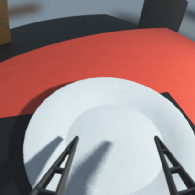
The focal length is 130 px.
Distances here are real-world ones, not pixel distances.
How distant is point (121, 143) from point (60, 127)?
91 millimetres

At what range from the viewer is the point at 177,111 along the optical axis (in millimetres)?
209

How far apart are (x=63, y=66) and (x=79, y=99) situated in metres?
0.128

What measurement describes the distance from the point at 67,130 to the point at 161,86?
23.7 centimetres

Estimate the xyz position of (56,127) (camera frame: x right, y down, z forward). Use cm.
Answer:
(-5.9, 4.3, 18.4)

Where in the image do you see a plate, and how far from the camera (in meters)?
[110,144], 0.178 meters

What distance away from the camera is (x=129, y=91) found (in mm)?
246

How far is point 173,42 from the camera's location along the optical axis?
23.78 inches

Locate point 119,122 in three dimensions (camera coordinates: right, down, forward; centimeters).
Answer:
(3.5, 3.9, 20.7)

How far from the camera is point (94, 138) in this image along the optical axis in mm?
184

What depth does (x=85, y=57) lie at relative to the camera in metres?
0.351

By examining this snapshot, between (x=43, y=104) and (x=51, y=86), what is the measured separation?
0.072m

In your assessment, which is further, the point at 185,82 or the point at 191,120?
the point at 185,82

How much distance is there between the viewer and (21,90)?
0.795 ft

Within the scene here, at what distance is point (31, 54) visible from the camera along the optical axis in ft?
1.135

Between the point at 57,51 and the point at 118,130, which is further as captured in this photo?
the point at 57,51

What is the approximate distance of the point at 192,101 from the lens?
26.6cm
